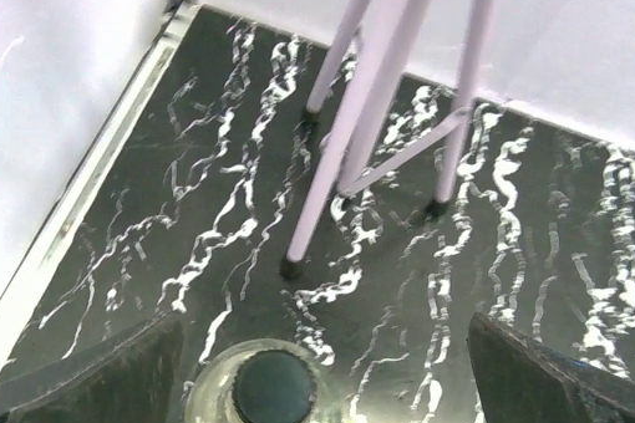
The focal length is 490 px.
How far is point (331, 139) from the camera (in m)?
0.315
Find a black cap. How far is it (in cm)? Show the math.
Location: (273, 385)
Endpoints: (235, 377), (311, 407)
Size in pixels = sqrt((311 - 235)^2 + (407 - 377)^2) = 82 px
Real size ≈ 2.7 cm
Depth = focal length * real size / size in pixels = 490 * 2.7 / 82 = 16.1 cm
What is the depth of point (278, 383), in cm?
16.2
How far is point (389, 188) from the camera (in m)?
0.493
